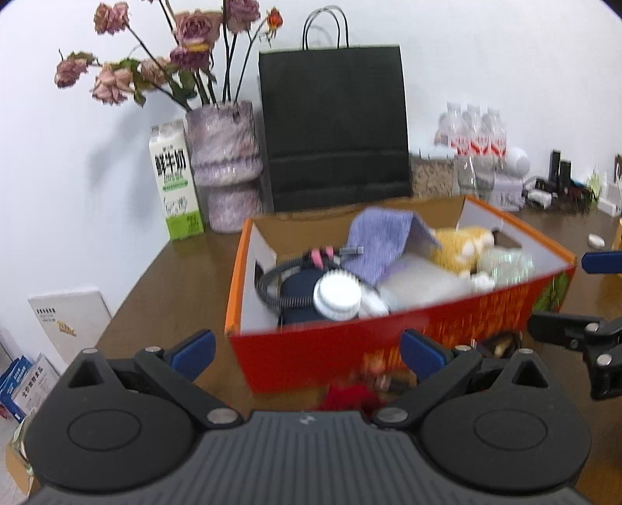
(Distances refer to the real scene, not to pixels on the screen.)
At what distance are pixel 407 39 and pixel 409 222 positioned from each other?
0.51m

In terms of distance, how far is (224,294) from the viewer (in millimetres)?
352

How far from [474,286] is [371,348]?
0.439 ft

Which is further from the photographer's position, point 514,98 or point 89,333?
point 89,333

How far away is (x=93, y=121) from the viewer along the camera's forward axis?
0.50 m

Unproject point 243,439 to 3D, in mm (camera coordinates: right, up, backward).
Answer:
(-14, -37, -51)

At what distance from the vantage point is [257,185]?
0.54 metres

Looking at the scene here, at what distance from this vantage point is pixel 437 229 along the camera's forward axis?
0.41 m

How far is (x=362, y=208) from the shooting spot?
15.16 inches

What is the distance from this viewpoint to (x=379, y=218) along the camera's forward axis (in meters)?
0.30

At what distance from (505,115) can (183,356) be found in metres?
0.83

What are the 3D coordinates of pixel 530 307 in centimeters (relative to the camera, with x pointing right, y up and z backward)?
(20.3, -4.3, -20.5)

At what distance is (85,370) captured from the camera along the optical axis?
7.1cm

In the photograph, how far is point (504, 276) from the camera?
0.24m

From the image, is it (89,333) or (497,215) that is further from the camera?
(89,333)

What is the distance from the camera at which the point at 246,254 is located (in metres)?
0.29

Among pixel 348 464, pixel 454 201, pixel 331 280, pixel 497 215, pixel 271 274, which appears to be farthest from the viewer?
pixel 454 201

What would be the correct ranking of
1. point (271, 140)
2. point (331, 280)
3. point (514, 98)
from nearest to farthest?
point (331, 280)
point (271, 140)
point (514, 98)

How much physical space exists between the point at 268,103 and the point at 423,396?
1.612ft

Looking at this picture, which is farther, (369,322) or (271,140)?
(271,140)

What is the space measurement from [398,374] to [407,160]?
1.330 ft

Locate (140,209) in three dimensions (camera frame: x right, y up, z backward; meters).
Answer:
(-0.408, 0.122, -0.613)

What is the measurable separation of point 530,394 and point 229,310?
0.18 metres
